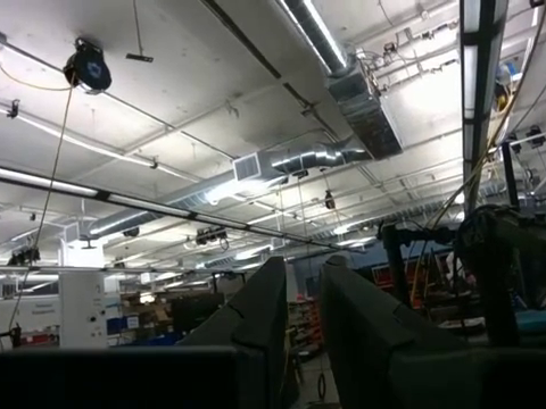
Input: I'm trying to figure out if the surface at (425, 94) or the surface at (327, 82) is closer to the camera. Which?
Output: The surface at (327, 82)
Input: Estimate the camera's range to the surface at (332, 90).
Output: 2.70m
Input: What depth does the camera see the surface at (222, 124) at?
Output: 3.50m
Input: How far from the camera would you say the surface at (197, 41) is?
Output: 2.53m
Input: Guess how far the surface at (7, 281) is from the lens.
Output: 4.87m
